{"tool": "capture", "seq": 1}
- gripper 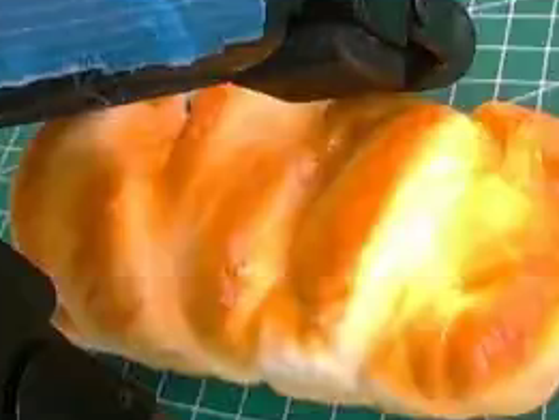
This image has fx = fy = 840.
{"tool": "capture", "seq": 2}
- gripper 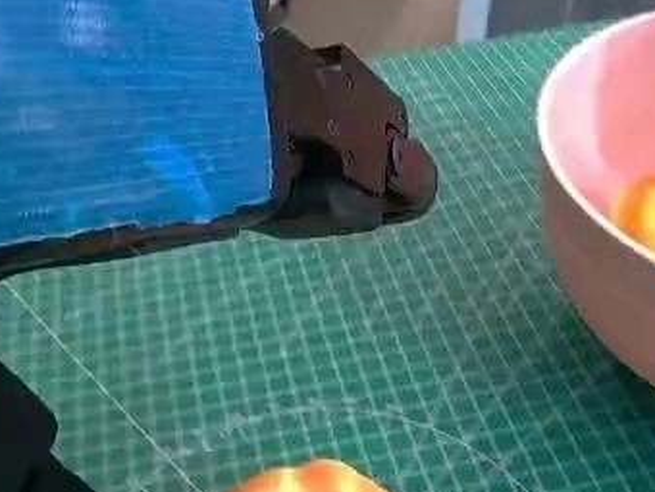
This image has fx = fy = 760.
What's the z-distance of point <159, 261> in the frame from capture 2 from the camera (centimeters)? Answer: The depth is 35.6 centimetres.
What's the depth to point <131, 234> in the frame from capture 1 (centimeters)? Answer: 15.0 centimetres, roughly.
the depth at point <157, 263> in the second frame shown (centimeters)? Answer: About 35.5 centimetres from the camera.
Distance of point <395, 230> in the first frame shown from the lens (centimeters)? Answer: Roughly 13.8 centimetres from the viewpoint.
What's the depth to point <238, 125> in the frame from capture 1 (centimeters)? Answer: Roughly 15.2 centimetres.
